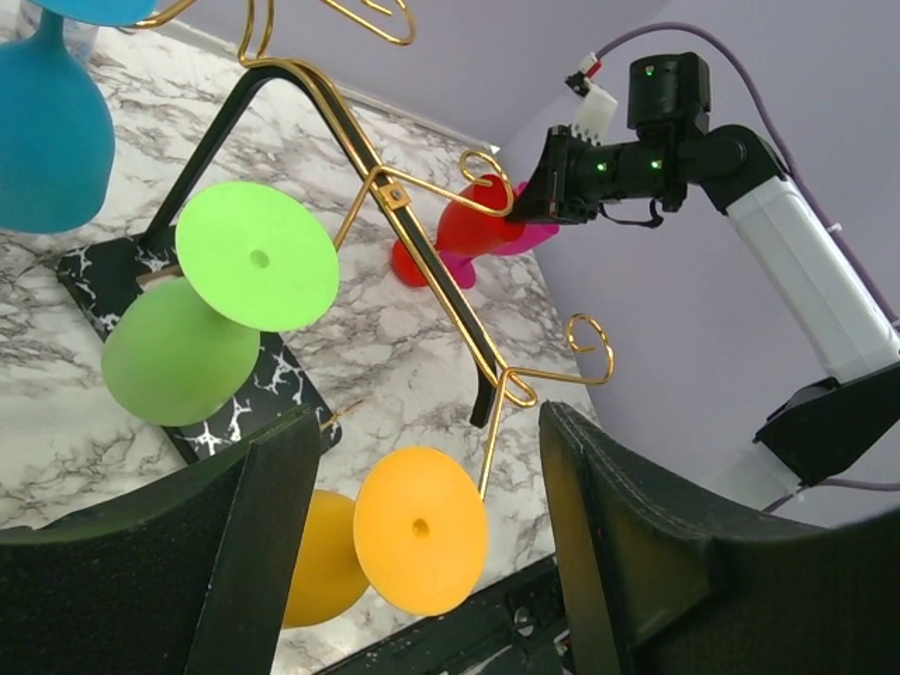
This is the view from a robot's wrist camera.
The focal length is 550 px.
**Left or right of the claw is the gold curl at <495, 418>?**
right

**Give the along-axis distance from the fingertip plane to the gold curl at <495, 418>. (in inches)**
about 3.4 inches

